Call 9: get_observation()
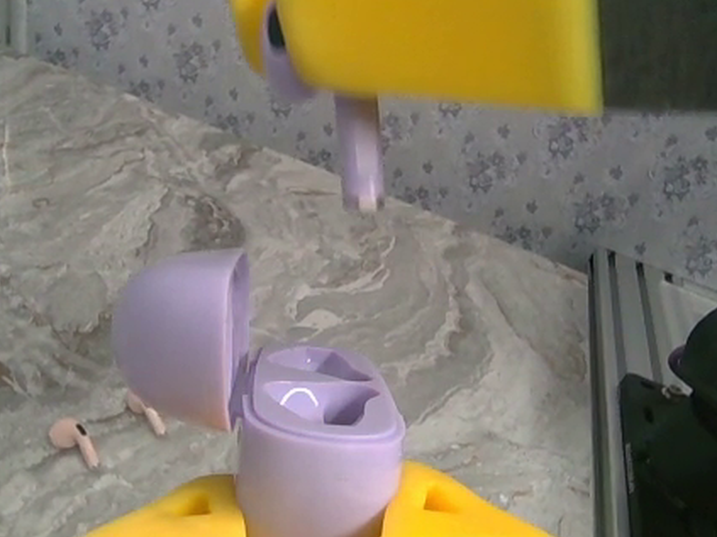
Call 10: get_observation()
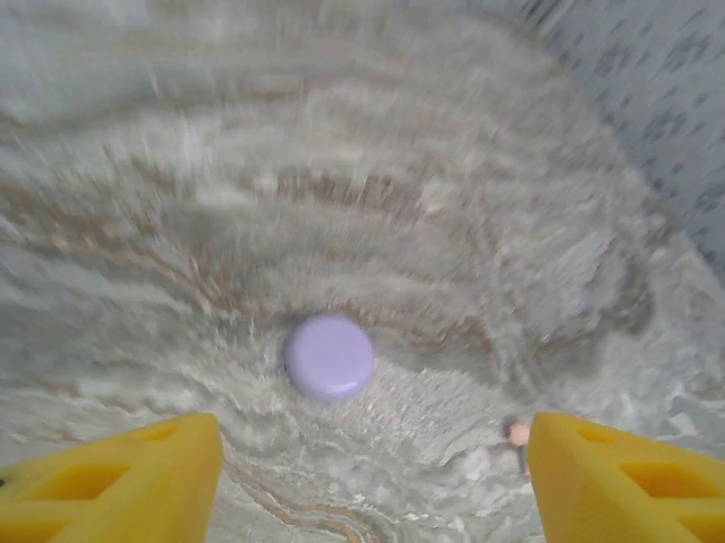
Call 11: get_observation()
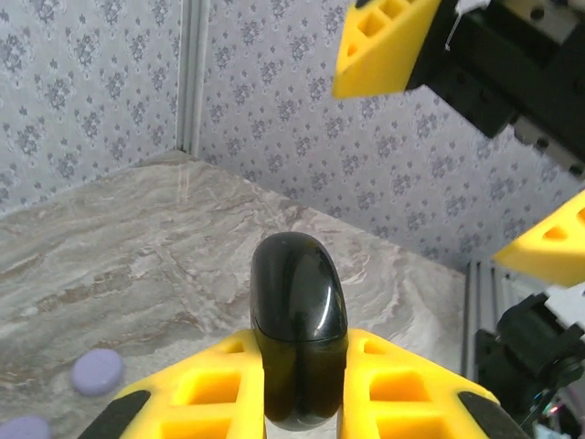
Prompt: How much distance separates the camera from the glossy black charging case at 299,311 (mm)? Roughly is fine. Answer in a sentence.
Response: Its depth is about 75 millimeters.

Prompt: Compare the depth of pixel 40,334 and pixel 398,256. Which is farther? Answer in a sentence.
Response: The more distant is pixel 398,256.

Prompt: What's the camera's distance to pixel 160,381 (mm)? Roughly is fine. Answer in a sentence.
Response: The depth is 65 millimeters.

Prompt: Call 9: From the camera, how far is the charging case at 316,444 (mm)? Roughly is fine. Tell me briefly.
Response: 73 millimeters, roughly.

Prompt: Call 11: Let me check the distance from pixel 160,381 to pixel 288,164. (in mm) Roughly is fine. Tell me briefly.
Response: Estimated: 796 millimeters.

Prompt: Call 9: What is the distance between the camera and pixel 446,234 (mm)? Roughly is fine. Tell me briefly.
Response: Roughly 643 millimeters.

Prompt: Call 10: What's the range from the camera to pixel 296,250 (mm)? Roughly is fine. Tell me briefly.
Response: Roughly 285 millimeters.

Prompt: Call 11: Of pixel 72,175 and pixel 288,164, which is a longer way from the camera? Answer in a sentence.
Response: That would be pixel 288,164.

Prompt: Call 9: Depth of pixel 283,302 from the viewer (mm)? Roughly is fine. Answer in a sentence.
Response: I'd say 487 millimeters.

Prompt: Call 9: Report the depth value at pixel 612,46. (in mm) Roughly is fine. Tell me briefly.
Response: 83 millimeters from the camera.

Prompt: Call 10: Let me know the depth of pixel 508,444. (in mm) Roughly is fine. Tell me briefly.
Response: 293 millimeters, roughly.

